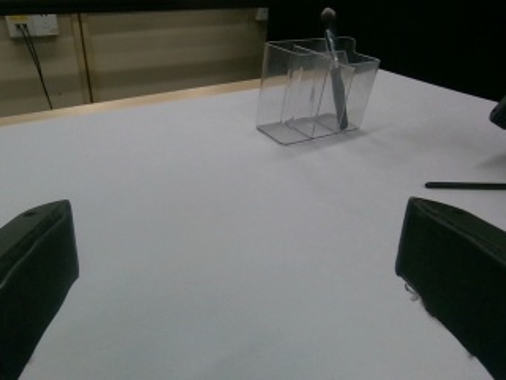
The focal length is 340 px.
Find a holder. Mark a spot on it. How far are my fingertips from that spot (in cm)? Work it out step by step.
Where the fingertips would meet: pixel (232, 213), depth ≈ 11.4 cm
Holder: pixel (315, 84), depth ≈ 36.0 cm
Ahead = object depth − fingertip depth = 36.0 − 11.4 = 24.6 cm
Right of the fingertips ≈ 10.9 cm
Down from the fingertips ≈ -11.9 cm
Straight-line distance = √(ahead² + right² + down²) = √(24.6² + 10.9² + (-11.9)²) = 29.4 cm
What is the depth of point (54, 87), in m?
1.407
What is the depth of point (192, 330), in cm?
19.2
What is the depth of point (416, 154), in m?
0.384
